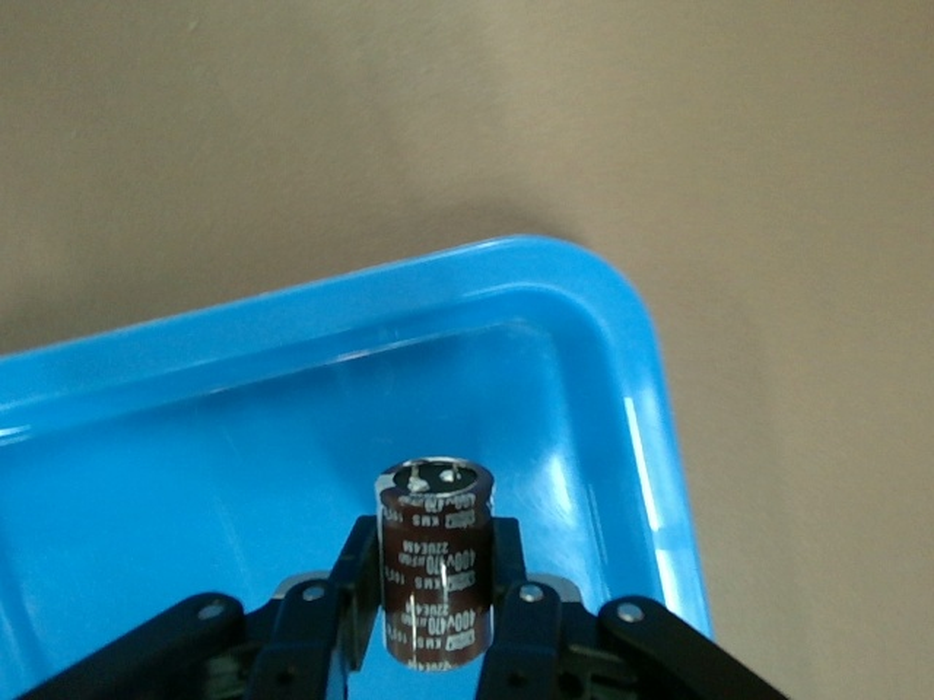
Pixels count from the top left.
How far does the dark brown capacitor at pixel 432,562 extend at its longest in centimeters? Digits only.
=> 5.1
Looking at the picture, what's the actual width of the dark brown capacitor at pixel 432,562 in centimeters? Digits only.
=> 2.7
